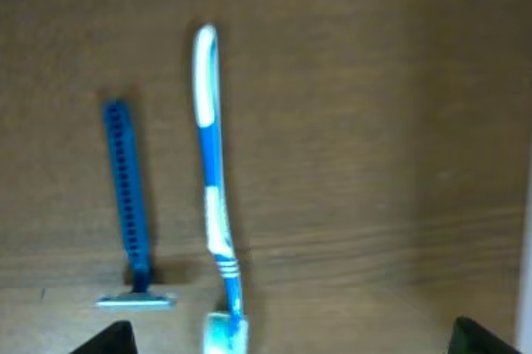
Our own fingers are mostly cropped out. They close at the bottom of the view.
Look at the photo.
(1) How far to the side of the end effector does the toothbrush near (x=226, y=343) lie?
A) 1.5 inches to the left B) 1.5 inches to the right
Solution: A
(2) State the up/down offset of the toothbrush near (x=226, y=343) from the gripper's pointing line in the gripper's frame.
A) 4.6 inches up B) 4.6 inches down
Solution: B
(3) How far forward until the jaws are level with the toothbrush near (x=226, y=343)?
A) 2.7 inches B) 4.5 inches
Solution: B
